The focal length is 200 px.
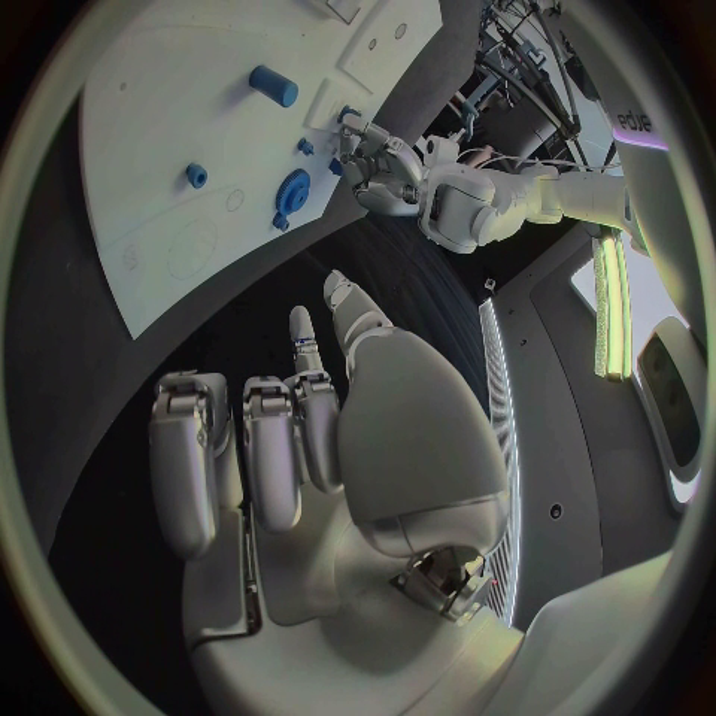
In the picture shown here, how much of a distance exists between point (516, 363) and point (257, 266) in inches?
89.37

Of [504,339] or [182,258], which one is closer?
[182,258]

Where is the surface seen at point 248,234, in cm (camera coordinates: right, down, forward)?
(-14.7, -14.0, 24.2)

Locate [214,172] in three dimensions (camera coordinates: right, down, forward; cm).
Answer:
(-12.3, -13.3, 12.4)

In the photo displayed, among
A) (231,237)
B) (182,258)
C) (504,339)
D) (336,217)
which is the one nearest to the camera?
(182,258)

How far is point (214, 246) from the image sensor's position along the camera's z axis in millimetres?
193

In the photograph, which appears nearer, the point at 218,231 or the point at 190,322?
the point at 218,231

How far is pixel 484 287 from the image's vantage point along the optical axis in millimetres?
2667

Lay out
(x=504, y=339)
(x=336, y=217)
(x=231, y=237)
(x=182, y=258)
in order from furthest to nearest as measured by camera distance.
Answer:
(x=504, y=339) → (x=336, y=217) → (x=231, y=237) → (x=182, y=258)

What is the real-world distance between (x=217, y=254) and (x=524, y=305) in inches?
114.26

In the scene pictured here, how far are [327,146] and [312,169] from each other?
3.7 centimetres

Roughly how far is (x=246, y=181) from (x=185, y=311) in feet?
0.561

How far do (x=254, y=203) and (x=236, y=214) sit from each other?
28mm

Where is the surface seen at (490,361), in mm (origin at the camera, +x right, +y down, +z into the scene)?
(1514, 30, 1904)

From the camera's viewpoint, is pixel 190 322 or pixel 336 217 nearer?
pixel 190 322

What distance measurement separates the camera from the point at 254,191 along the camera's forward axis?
0.191 metres

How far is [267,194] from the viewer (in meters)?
0.217

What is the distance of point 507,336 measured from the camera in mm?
1938

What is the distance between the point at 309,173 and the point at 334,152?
5.6cm

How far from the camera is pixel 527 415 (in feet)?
4.151

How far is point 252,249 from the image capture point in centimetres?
27.8

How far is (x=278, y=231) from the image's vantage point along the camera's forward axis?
1.018 feet

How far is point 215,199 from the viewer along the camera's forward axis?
0.487ft
